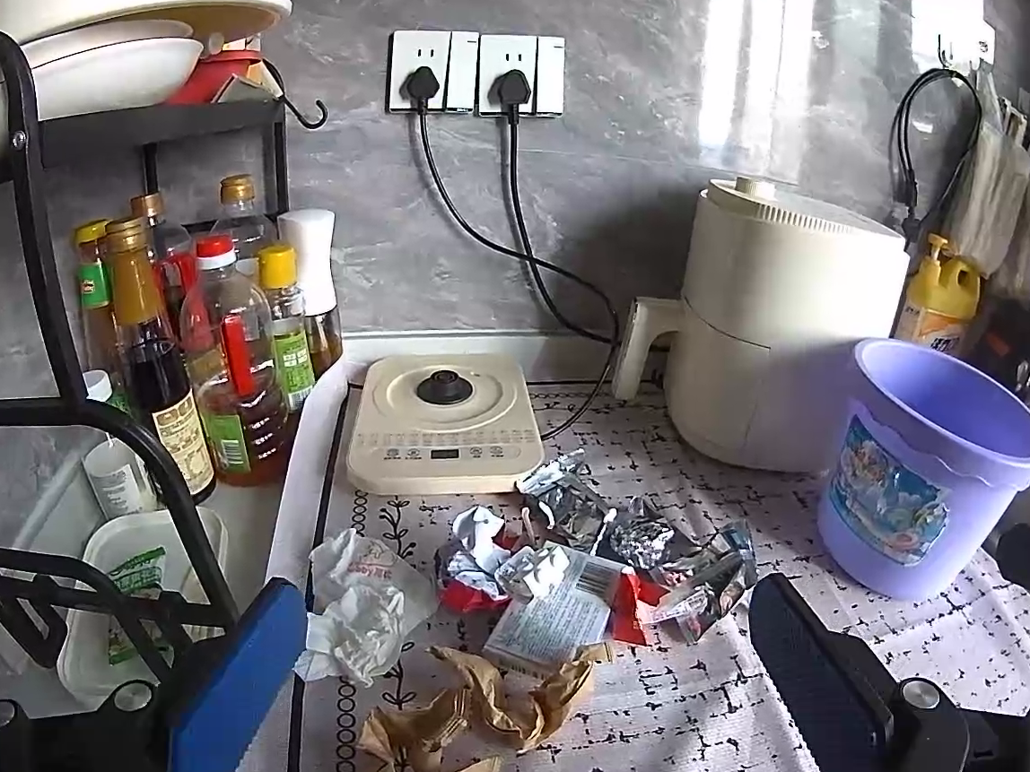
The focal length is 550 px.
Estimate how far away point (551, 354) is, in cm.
65.1
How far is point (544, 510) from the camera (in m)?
0.436
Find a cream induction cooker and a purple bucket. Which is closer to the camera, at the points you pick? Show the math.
Cream induction cooker: pixel (437, 424), depth ≈ 51.3 cm
Purple bucket: pixel (940, 448), depth ≈ 28.7 cm
Comparison: 28.7 < 51.3
Answer: purple bucket
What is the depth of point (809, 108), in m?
0.528
